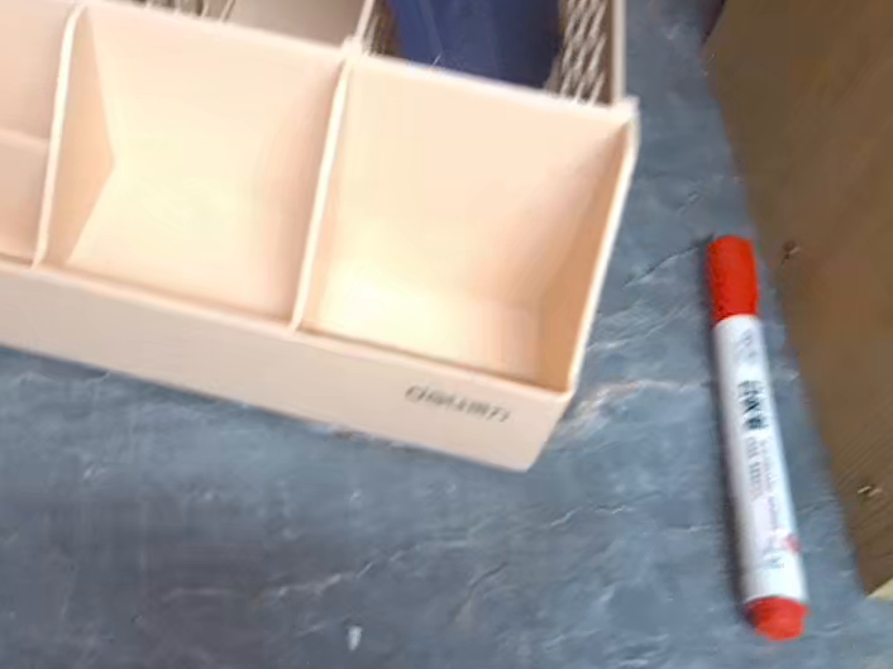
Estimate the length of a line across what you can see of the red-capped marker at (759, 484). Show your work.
True size ≈ 14.4 cm
Endpoints: (729, 237), (779, 639)
Apparent size = √((779 - 729)² + (639 - 237)²) = 405 px
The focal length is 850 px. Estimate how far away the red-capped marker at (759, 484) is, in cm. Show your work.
Depth = focal length · true size / apparent size = 850 · 14.4 / 405 = 30.2 cm
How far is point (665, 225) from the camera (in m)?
0.356
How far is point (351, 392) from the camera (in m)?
0.264
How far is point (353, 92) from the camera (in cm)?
25.2
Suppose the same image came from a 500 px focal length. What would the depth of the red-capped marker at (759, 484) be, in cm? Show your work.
Depth = focal length · true size / apparent size = 500 · 14.4 / 405 = 17.8 cm
